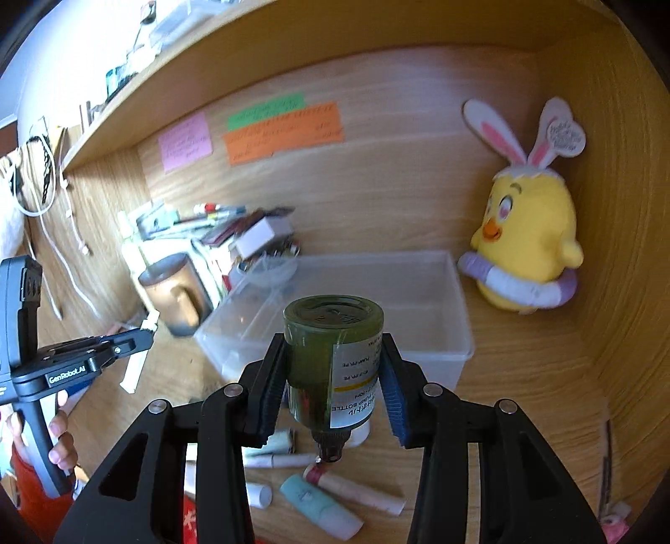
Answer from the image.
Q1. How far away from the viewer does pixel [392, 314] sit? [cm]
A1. 32.7

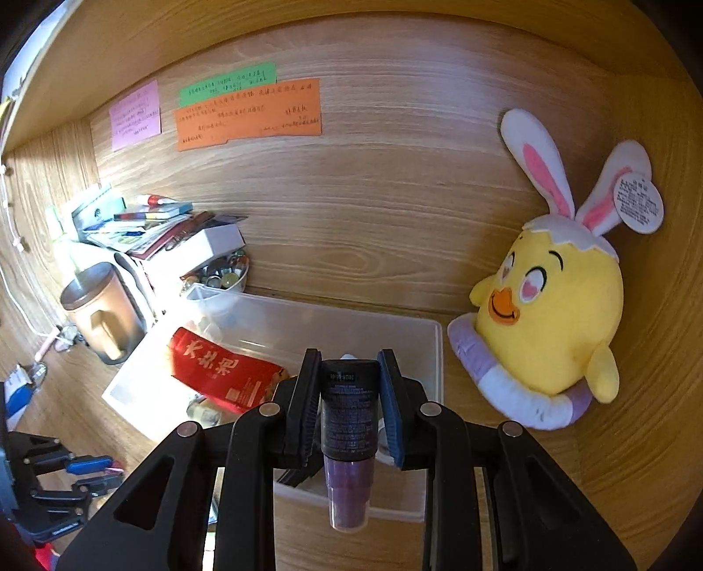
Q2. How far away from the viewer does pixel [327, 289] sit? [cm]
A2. 36.4

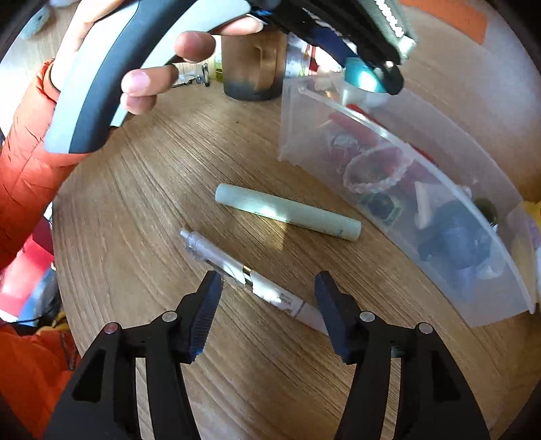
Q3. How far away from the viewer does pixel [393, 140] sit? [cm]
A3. 9.5

